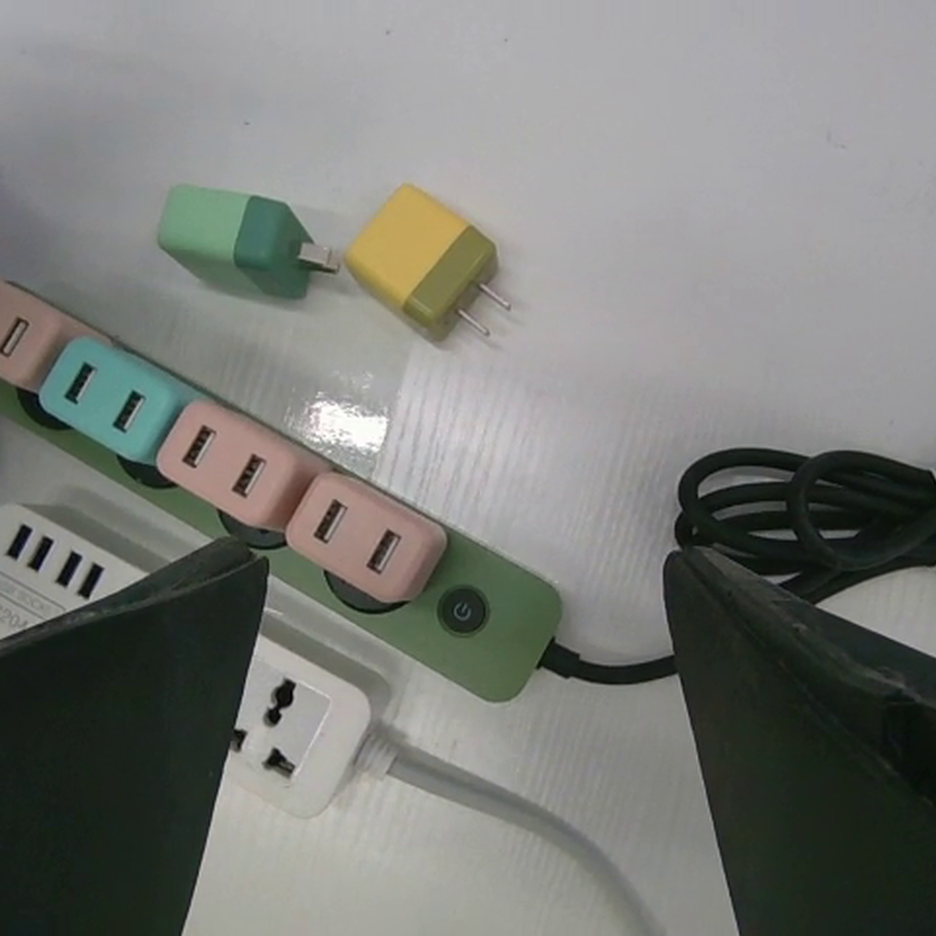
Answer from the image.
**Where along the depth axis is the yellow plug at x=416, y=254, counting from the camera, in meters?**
The yellow plug at x=416, y=254 appears at a camera distance of 0.281 meters.

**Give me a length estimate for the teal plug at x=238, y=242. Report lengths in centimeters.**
The actual length of the teal plug at x=238, y=242 is close to 6.4 centimeters.

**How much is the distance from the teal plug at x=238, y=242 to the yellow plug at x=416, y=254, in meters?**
Taking depth into account, the teal plug at x=238, y=242 and the yellow plug at x=416, y=254 are 0.063 meters apart.

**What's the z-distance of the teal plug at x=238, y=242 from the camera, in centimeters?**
The teal plug at x=238, y=242 has a depth from the camera of 27.0 centimeters.

